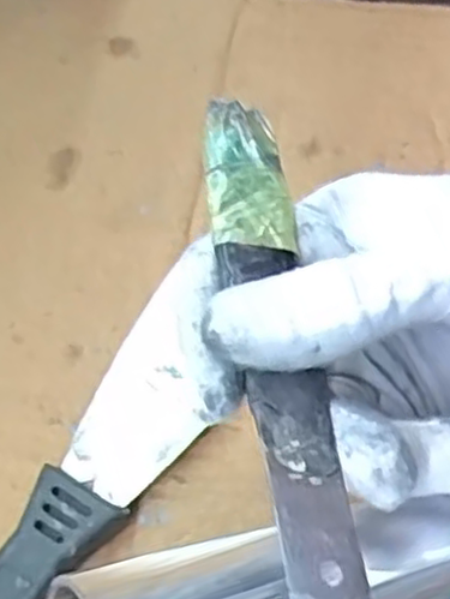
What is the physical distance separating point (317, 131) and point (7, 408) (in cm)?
16.9

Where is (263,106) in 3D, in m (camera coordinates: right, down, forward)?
(0.017, -0.086, 0.371)

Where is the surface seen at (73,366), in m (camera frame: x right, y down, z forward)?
(-0.055, 0.024, 0.318)

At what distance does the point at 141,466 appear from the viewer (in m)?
0.289

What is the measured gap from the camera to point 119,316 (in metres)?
0.325

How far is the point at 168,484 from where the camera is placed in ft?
0.953

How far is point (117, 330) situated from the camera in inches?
12.65

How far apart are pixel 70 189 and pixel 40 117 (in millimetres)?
38

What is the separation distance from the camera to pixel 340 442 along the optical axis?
187 mm

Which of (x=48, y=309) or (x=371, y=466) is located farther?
(x=48, y=309)

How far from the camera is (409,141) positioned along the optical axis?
1.151 ft

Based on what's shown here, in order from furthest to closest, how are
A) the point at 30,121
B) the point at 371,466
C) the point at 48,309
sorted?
the point at 30,121 → the point at 48,309 → the point at 371,466

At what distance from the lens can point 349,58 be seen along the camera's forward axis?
0.377 metres

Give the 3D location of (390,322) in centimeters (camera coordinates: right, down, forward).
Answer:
(3.8, 0.5, 19.1)

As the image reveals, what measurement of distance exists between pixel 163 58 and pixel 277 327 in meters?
0.239

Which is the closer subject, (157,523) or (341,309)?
(341,309)

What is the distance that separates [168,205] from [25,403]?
98 millimetres

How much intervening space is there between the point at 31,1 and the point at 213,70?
0.322 ft

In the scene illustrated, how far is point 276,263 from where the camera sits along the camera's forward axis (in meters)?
0.210

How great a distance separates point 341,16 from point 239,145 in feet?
0.640

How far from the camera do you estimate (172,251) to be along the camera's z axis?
0.340 m

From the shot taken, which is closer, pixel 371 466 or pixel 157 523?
pixel 371 466

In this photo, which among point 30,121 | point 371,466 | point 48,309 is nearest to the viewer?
point 371,466
